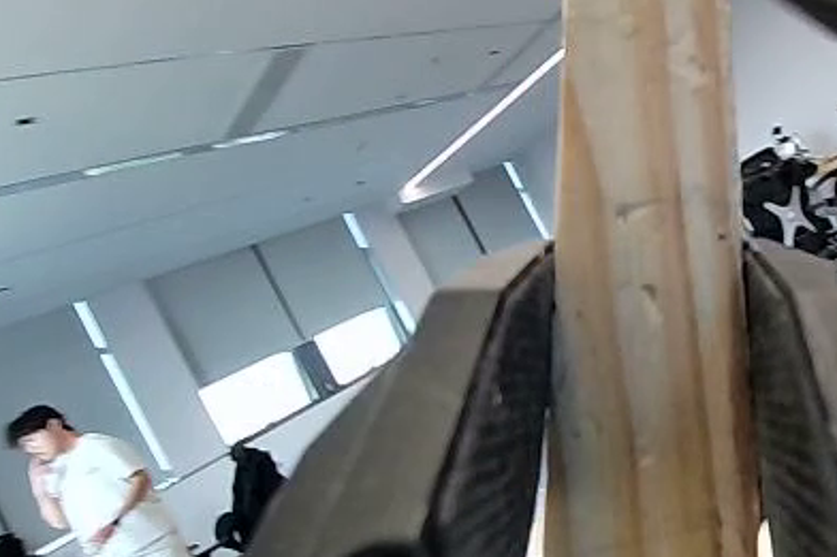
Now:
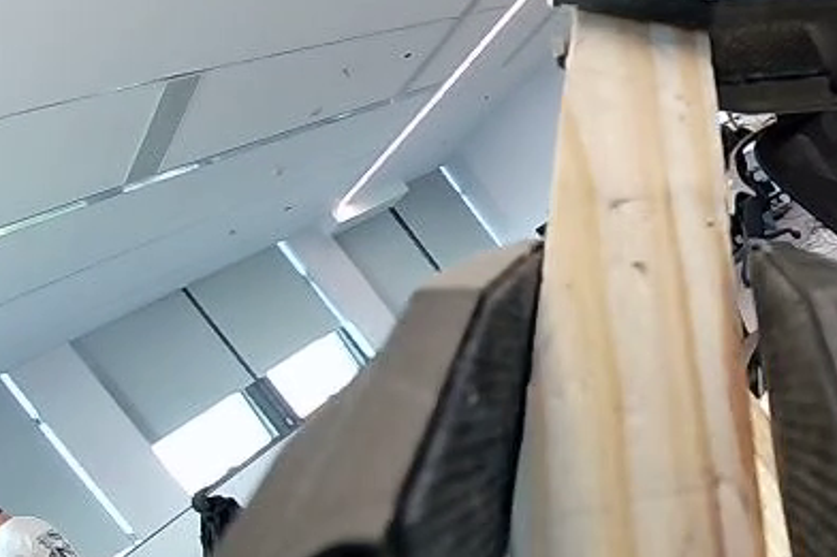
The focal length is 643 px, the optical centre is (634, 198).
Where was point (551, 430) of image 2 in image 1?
moved
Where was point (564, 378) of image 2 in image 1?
moved
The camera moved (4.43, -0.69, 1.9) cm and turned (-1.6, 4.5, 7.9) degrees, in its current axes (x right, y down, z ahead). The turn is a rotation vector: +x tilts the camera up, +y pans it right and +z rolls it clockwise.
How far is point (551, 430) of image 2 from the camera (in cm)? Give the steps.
Match in image 1: it moved, so can't triangulate
Estimated depth ≈ 8.0 cm
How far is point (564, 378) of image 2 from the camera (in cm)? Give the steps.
Match in image 1: it moved, so can't triangulate
Estimated depth ≈ 8.3 cm
